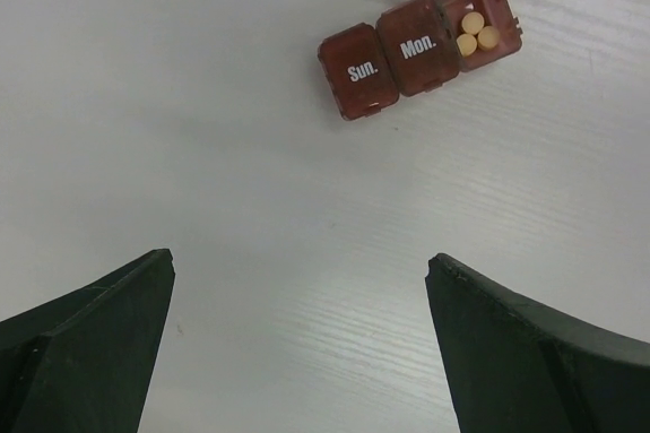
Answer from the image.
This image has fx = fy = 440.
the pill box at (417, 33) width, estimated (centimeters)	4.0
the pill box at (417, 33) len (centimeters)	8.7
